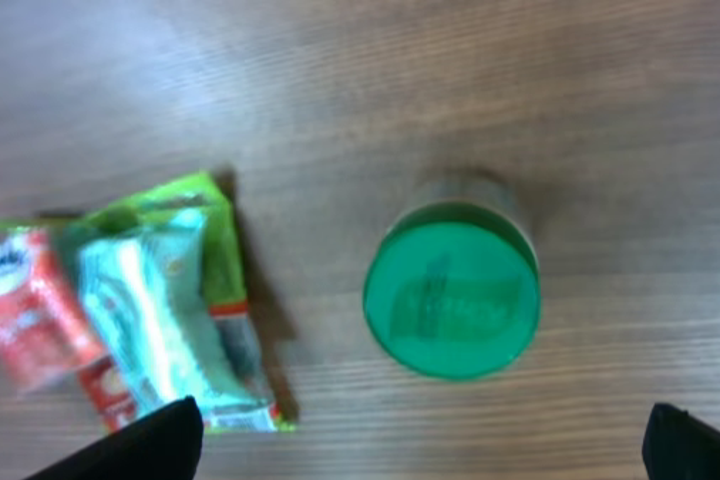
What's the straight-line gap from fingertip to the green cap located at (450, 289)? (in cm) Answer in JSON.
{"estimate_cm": 7.2}
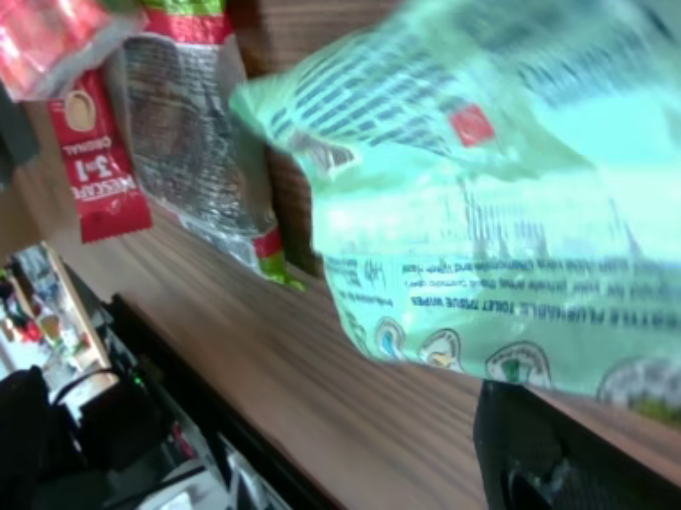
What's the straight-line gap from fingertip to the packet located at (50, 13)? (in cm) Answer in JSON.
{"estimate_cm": 13.9}
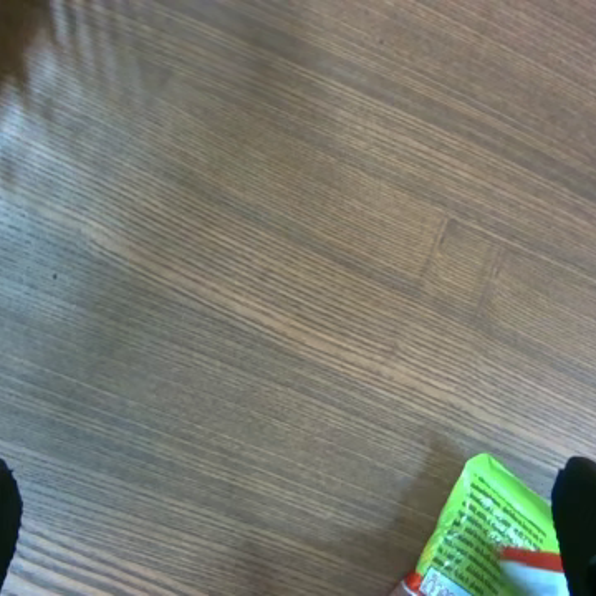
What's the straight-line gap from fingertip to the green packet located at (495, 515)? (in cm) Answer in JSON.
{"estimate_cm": 20.2}
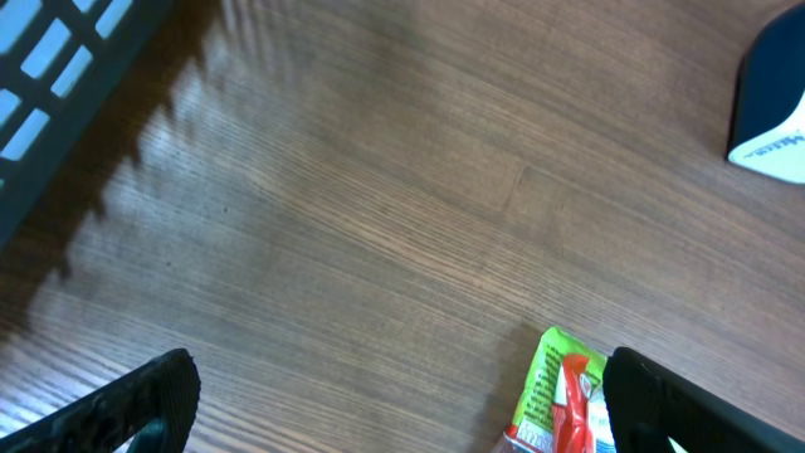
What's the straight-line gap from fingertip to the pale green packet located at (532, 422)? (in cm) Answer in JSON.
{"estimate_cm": 19.2}
